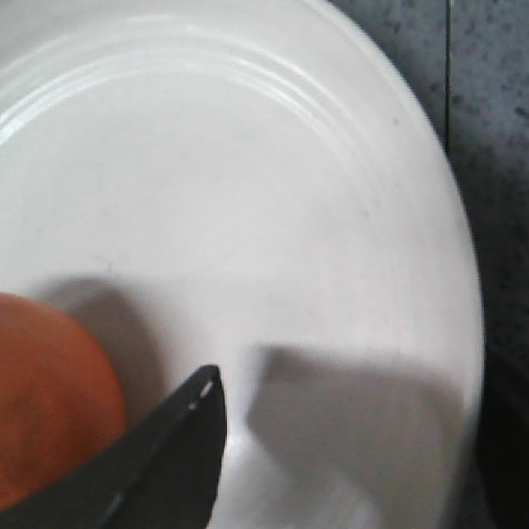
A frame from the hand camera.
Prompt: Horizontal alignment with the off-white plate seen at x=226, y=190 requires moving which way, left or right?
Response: left

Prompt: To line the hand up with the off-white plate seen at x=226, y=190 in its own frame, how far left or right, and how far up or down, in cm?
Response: left: 3.6 / up: 3.4

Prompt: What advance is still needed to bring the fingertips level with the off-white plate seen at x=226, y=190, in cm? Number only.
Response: 4.9

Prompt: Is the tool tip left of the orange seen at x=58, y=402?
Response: No

